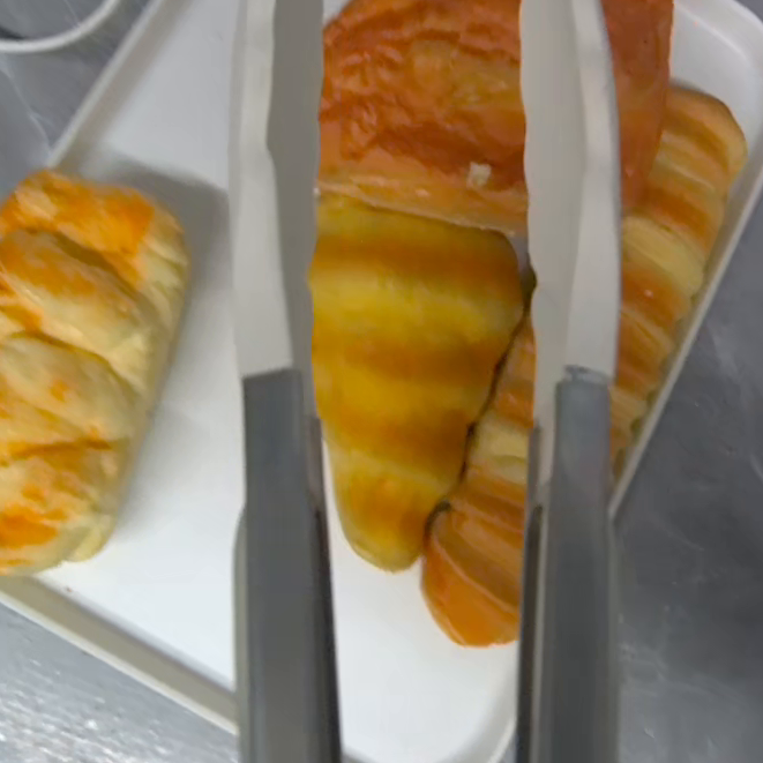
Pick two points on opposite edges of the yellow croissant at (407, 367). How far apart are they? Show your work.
Actual size ≈ 10.4 cm
Endpoints: (381, 569), (427, 218)
Apparent size = √((427 − 381)² + (569 − 218)²) = 354 px
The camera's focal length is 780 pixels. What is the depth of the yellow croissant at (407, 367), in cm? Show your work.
Distance from the camera = focal length × actual size / apparent size = 780 × 10.4 / 354 = 22.9 cm
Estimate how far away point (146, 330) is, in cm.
22.9
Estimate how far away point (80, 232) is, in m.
0.225
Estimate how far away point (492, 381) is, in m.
0.259
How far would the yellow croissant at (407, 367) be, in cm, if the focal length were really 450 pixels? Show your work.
Distance from the camera = focal length × actual size / apparent size = 450 × 10.4 / 354 = 13.2 cm
